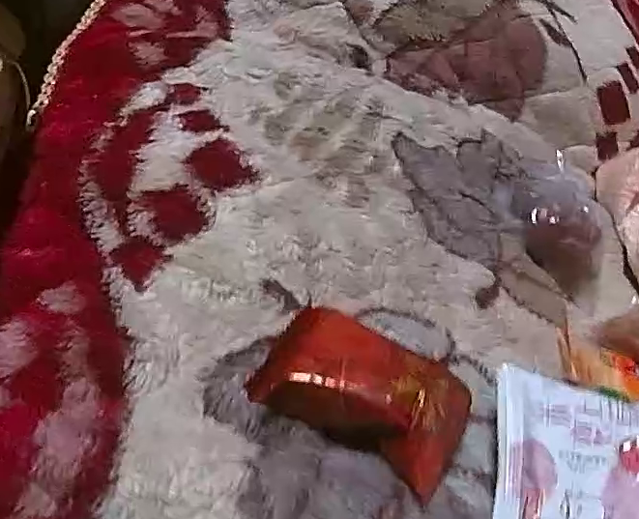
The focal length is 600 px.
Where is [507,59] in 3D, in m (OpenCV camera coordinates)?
(0.141, -0.145, 0.398)

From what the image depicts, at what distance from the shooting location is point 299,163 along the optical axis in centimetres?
27.3

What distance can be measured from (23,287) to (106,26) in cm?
19.2

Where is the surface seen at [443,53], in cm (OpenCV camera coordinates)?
(9.2, -14.3, 39.3)

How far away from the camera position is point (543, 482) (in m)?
0.18

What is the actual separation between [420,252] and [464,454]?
9.5cm

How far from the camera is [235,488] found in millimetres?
160

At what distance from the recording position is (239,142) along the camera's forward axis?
0.27 m

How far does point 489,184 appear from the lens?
0.33m

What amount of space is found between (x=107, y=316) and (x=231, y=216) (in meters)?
0.07

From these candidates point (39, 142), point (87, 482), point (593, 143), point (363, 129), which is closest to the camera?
point (87, 482)

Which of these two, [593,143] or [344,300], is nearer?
[344,300]

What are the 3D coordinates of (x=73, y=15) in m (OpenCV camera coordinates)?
(-0.206, -0.235, 0.484)

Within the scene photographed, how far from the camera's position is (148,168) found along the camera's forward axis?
0.24 m

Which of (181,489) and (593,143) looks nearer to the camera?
(181,489)

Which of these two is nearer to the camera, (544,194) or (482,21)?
(544,194)

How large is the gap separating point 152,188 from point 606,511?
0.688ft

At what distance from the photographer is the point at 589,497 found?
17.6 centimetres

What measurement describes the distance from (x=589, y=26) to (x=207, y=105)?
12.90 inches

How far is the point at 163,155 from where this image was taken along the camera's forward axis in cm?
25.1

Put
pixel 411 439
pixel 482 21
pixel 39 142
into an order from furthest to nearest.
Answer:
pixel 482 21, pixel 39 142, pixel 411 439

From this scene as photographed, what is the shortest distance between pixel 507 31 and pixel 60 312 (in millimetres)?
355

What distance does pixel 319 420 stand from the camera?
0.18 m
